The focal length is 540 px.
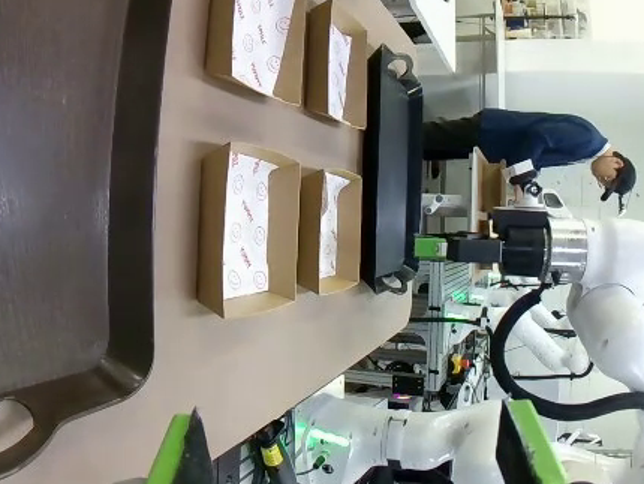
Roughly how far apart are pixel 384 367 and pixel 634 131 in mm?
3193

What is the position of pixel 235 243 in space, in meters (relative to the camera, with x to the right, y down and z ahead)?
(-0.080, 0.001, 0.498)

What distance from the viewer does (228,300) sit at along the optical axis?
0.487m

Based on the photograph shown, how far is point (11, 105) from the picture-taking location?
0.262 m

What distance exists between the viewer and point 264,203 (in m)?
0.543

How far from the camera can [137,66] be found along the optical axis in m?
0.341

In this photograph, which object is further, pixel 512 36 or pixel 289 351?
pixel 512 36

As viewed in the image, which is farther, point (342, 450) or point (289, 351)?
point (342, 450)

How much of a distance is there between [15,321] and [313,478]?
807 mm

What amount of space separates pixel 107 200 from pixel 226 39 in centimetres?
17.6

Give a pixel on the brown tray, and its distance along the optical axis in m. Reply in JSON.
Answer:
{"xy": [15, 126], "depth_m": 0.266}

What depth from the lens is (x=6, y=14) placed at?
248 millimetres

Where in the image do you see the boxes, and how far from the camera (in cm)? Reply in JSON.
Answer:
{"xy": [249, 228], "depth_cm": 51.9}

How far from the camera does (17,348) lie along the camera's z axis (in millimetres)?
273

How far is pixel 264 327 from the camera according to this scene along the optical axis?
1.808 feet

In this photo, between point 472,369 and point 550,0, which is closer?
point 472,369

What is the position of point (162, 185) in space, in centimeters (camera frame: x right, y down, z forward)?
(-12.1, -4.3, 39.8)

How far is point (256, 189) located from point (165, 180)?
0.139 m

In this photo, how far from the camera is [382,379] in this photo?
251.4cm
